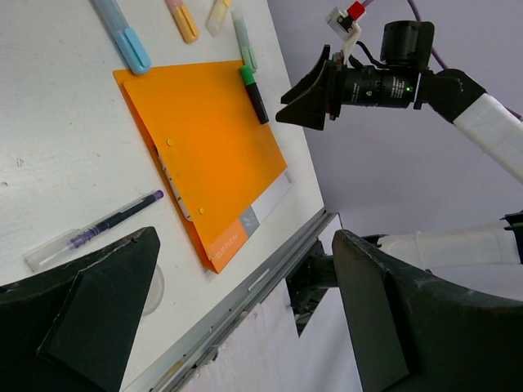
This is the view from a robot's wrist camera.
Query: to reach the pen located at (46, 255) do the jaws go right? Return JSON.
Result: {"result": false}
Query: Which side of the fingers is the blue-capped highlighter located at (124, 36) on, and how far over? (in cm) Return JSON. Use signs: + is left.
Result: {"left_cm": 13.1}
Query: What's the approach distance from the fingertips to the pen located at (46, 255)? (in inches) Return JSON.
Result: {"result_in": 1.4}
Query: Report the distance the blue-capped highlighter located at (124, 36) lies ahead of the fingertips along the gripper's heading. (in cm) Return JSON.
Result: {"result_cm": 25.4}
